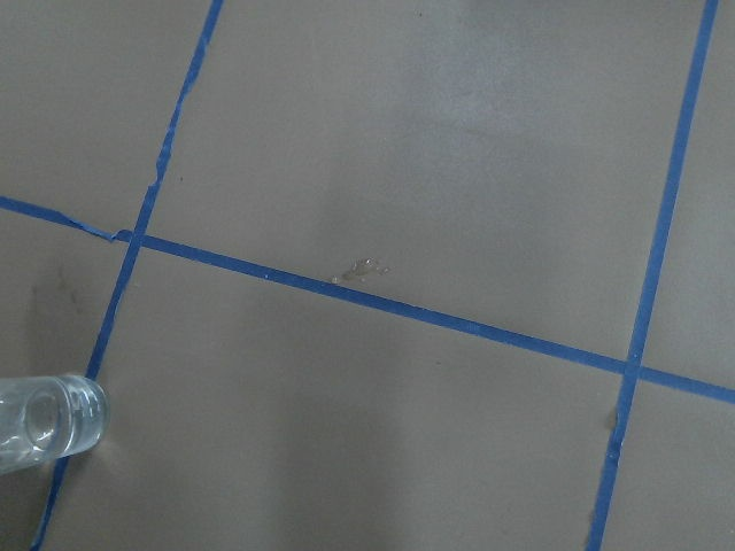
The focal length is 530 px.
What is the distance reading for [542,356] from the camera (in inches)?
15.85

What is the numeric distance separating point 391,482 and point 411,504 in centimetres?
2.2

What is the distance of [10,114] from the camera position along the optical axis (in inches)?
18.02

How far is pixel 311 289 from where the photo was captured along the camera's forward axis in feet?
1.379

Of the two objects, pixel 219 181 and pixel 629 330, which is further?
pixel 219 181

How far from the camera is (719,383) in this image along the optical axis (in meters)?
0.392

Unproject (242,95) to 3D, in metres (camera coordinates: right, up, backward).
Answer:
(-0.106, 0.150, -0.446)

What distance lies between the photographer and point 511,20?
440 mm

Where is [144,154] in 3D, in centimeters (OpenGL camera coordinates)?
(-18.8, 10.0, -44.5)

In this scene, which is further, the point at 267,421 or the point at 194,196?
the point at 194,196

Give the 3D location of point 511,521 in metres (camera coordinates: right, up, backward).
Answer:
(0.104, -0.182, -0.388)

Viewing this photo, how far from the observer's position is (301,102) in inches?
17.40

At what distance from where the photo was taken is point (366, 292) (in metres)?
0.417

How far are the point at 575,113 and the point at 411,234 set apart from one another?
165mm

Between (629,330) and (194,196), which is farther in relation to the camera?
(194,196)

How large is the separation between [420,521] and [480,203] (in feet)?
0.807

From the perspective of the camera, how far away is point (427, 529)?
0.391 metres

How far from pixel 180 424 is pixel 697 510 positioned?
389 mm

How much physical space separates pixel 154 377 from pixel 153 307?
2.18 inches

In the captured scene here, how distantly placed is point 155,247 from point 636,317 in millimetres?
382

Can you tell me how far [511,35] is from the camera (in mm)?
438
